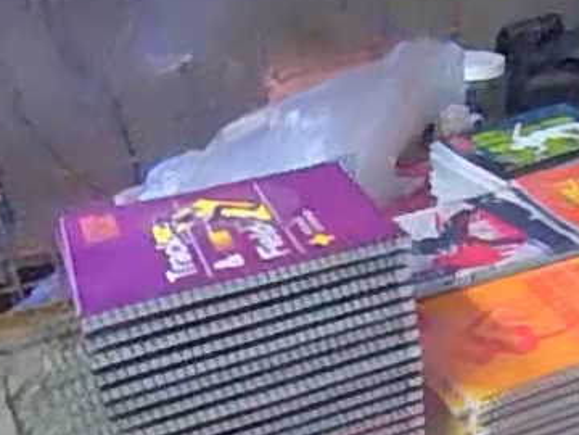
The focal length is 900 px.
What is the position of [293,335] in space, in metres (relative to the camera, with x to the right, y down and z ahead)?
(0.004, 0.074, 0.565)

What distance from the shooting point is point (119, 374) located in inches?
21.14

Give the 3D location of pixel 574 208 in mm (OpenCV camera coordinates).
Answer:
(293, -9, 894)

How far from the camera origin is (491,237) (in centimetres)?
84.1

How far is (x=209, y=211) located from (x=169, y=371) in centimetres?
13.3

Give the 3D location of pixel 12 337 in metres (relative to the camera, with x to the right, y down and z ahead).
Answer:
(-0.388, 0.174, 1.353)

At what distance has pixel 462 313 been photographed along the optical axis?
2.436 ft

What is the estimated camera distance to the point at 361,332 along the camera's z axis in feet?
1.90

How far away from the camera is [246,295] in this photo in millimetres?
544

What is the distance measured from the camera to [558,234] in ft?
2.75

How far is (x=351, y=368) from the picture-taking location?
1.926ft

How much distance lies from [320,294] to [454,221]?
362 mm

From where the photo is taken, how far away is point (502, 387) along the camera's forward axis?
630 mm

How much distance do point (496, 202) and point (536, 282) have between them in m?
0.16

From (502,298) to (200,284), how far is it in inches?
12.34

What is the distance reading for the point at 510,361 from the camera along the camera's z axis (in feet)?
2.17
